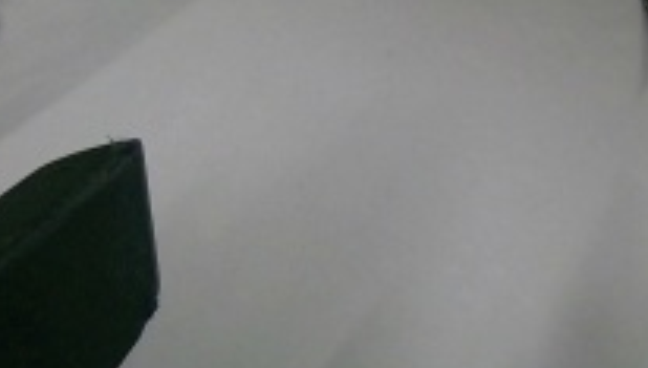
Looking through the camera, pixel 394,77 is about 18 centimetres away.
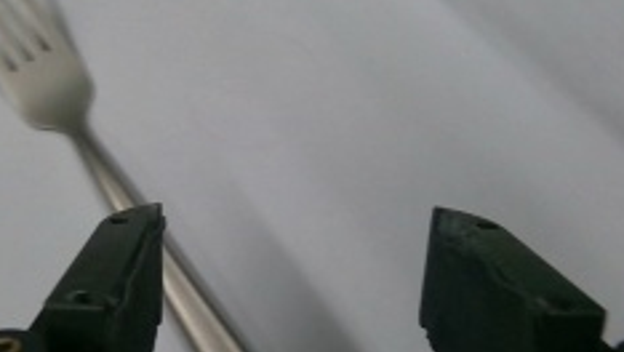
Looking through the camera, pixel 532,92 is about 16 centimetres away.
